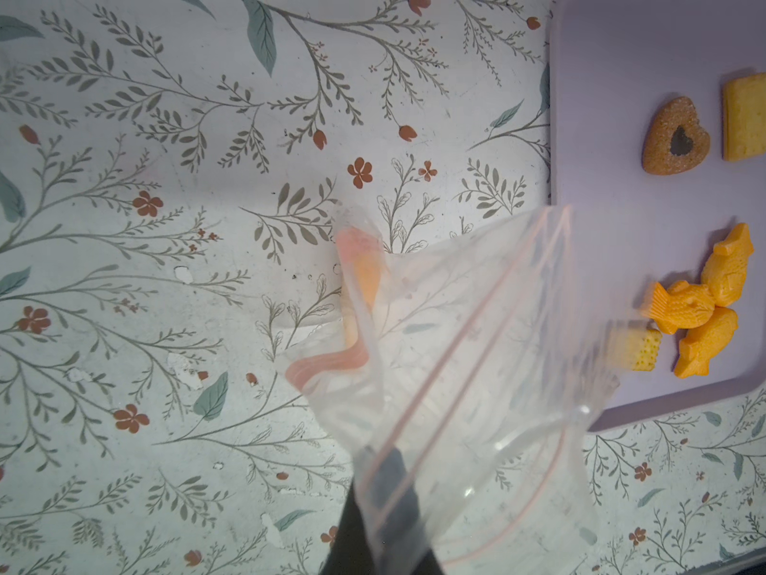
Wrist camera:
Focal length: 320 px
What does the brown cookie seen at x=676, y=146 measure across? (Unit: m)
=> 0.044
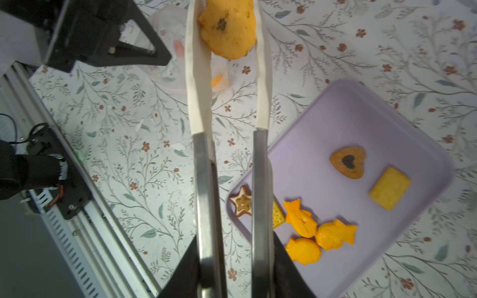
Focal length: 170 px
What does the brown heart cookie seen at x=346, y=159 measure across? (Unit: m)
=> 0.052
